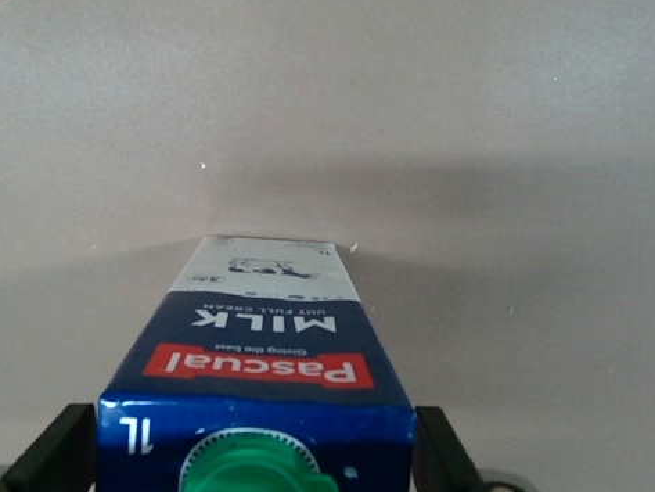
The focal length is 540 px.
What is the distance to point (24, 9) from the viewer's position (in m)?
0.265

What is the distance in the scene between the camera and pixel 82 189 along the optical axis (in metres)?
0.288

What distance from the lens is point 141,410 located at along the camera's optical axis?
0.116m

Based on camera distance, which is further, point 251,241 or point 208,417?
point 251,241

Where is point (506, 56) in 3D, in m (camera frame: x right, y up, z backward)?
(0.097, 0.104, -0.298)

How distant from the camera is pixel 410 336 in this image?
0.328 meters

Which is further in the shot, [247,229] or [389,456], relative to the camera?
[247,229]

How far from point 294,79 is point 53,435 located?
0.714 ft

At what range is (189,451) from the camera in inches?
4.65

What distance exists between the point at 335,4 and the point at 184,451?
0.242 m

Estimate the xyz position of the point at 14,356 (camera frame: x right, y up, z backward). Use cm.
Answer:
(-18.5, -6.6, -30.4)

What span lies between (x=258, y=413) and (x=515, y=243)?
0.242 m

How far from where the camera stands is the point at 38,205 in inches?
11.32

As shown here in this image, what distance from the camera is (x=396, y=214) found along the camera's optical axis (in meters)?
0.311

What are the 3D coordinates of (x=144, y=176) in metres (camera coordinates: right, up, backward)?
(-0.102, 0.038, -0.291)

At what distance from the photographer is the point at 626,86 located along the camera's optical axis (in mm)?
310

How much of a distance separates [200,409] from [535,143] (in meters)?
0.259

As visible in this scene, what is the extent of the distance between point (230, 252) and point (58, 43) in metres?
0.145

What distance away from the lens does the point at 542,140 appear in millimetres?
311

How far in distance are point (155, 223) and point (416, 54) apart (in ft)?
0.562

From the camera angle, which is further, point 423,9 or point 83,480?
point 423,9

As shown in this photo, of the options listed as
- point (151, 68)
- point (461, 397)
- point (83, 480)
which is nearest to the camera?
point (83, 480)

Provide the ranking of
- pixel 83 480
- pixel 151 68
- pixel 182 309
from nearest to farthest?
pixel 83 480 < pixel 182 309 < pixel 151 68
